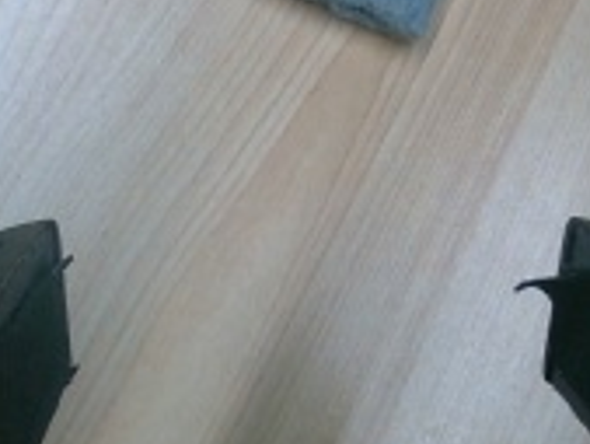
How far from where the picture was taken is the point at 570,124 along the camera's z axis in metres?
0.18

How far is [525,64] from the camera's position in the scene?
18.8 cm

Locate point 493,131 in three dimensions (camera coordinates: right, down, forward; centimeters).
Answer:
(4.6, -2.1, 18.2)

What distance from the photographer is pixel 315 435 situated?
0.508 feet

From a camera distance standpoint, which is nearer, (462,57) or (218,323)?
(218,323)

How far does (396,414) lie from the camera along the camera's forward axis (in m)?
0.16

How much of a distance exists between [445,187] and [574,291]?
0.07 m

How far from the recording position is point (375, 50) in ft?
0.60

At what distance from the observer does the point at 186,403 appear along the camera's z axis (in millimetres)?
153

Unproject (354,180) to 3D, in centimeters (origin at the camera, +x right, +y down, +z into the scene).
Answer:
(1.3, -0.9, 17.3)

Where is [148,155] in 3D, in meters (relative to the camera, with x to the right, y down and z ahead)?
(-0.033, -0.014, 0.168)

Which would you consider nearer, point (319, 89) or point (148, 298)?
point (148, 298)

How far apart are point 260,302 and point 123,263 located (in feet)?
0.10

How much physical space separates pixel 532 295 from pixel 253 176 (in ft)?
0.22

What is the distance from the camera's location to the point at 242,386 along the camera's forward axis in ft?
0.51

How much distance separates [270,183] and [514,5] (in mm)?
77

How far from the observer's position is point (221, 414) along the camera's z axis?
153 mm

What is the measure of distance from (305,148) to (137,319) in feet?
0.18

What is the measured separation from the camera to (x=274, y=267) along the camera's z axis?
0.16 meters

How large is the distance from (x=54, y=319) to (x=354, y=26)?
115 mm
